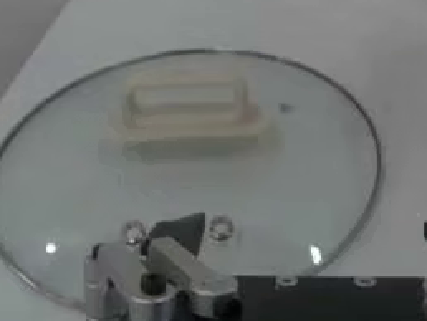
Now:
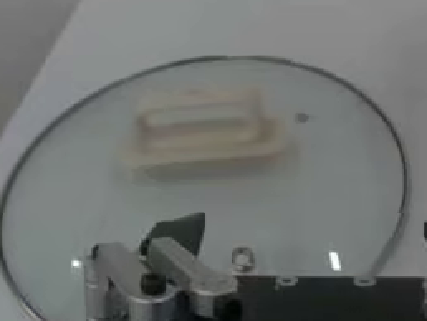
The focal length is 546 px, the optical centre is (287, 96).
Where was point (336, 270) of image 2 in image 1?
[311, 243]
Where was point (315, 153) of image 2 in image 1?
[295, 138]
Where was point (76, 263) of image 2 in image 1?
[62, 230]
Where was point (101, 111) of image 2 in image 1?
[90, 94]
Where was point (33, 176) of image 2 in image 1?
[22, 150]
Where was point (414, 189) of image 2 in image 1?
[388, 175]
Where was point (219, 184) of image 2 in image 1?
[202, 163]
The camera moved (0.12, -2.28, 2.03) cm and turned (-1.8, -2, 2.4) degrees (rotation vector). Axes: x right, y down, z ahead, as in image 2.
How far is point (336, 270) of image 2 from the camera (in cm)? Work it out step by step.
In image 1: (311, 243)
Lens distortion: small
Without the rotation = (311, 243) rotated by (1.8, 2, -2.4) degrees = (336, 224)
Shift in y = 224 − 270 = -46 px
Pixels from centre = 224 − 96 = 128 px
Depth = (focal length × move down − pixels from centre × move ahead) / shift = (546 × (-2.28) − 128 × 2.03) / (-46) = (-1244.88 − 259.84) / (-46) = -1504.72 / (-46) = 32.7 cm
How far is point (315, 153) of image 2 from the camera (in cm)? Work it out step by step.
In image 1: (295, 138)
Lens distortion: small
Without the rotation = (295, 138) rotated by (1.8, 2, -2.4) degrees = (315, 120)
Shift in y = 120 − 153 = -33 px
Pixels from centre = 120 − 96 = 24 px
Depth = (focal length × move down − pixels from centre × move ahead) / shift = (546 × (-2.28) − 24 × 2.03) / (-33) = (-1244.88 − 48.72) / (-33) = -1293.6 / (-33) = 39.2 cm
